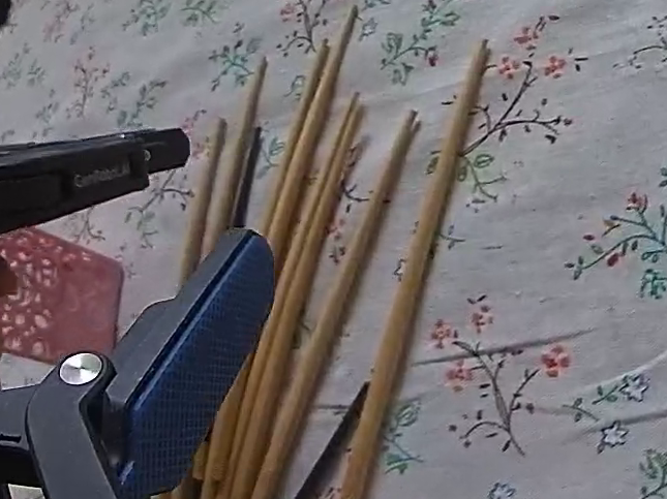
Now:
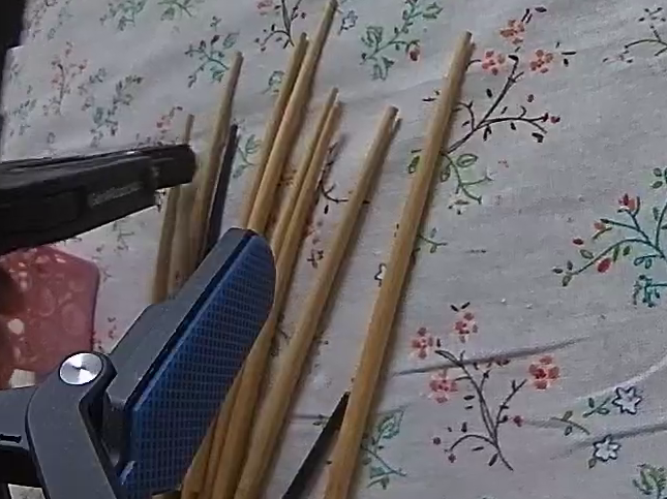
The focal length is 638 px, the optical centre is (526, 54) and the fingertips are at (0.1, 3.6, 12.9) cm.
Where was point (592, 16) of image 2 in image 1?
[603, 22]
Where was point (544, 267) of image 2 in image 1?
[557, 261]
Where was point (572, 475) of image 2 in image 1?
[581, 460]
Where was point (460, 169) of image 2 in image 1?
[476, 169]
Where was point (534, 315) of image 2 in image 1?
[547, 307]
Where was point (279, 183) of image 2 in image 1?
[303, 183]
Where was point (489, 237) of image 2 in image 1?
[505, 234]
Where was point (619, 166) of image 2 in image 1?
[629, 166]
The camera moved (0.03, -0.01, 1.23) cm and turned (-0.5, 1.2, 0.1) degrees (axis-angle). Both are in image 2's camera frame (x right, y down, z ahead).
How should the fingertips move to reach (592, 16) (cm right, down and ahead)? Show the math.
In image 1: (603, 22)
Lens distortion: small
Corrected for the turn = (603, 22) rotated by (0.5, -1.2, -0.1) degrees = (589, 16)
Disparity in x = 589 - 592 = -3 px, too small to triangulate
Depth by eye ≈ 24.7 cm
Right of the camera = (x - centre x) · depth / focal length = (592 - 526) · 24.7 / 638 = 2.6 cm
Down from the camera = (y - centre y) · depth / focal length = (16 - 54) · 24.7 / 638 = -1.5 cm
Offset = (right, down, depth) - fingertips = (2.6, -1.5, 24.7) - (0.1, 3.6, 12.9) = (2.5, -5.1, 11.8) cm
Between the fingers? no
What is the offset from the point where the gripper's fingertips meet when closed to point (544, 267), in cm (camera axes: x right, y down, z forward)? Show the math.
In image 1: (557, 261)
Lens distortion: small
Corrected for the turn = (557, 261) rotated by (0.5, -1.2, -0.1) degrees = (544, 255)
Disparity in y = 255 - 267 = -12 px
Pixels from centre = 255 - 54 = 201 px
Depth = (focal length · move down - pixels from centre · move ahead) / disparity = (638 · (-0.01) - 201 · 1.23) / (-12) = (-6.38 - 247.23) / (-12) = -253.61 / (-12) = 21.1 cm
Right of the camera ≈ 0.6 cm
Down from the camera ≈ 7.3 cm
Offset = (right, down, depth) - fingertips = (0.6, 7.3, 21.1) - (0.1, 3.6, 12.9) = (0.5, 3.7, 8.2) cm
Between the fingers? no
